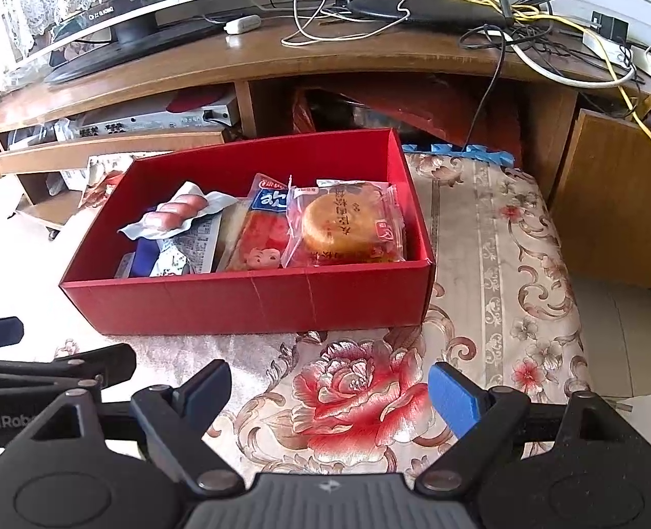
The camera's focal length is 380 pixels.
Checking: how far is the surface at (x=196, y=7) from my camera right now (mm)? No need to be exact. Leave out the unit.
709
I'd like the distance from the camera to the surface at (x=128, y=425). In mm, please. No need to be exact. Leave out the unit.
77
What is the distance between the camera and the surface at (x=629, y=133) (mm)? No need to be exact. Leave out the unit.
301
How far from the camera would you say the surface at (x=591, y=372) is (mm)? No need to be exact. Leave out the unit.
478
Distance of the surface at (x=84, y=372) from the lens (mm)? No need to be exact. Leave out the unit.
126
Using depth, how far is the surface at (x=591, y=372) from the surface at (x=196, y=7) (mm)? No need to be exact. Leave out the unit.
1082
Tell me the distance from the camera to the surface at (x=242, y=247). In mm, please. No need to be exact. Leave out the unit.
295
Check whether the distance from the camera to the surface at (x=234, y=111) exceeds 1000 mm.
No
